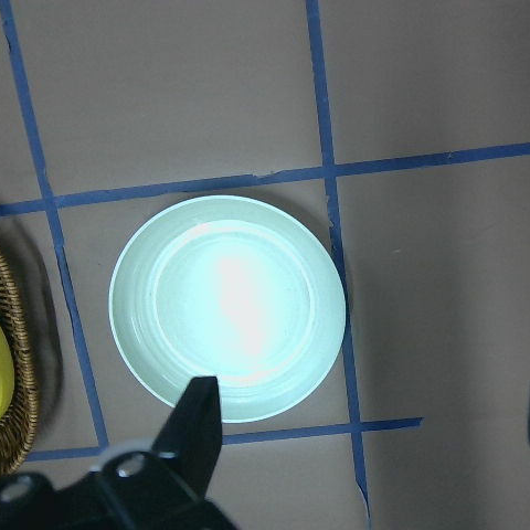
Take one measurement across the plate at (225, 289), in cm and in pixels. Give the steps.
Physical size ≈ 19.6 cm
Opposite edges: (114, 272), (340, 341)
Size in the image = √((340 - 114)² + (341 - 272)²) = 236 px
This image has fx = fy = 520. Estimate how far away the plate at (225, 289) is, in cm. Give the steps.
Distance from the camera = focal length · physical size / size in the image = 520 · 19.6 / 236 = 43.2 cm
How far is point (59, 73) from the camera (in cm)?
41.2
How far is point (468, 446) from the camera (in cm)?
48.5
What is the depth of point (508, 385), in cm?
47.0
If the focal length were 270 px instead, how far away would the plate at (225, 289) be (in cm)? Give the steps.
Distance from the camera = focal length · physical size / size in the image = 270 · 19.6 / 236 = 22.4 cm
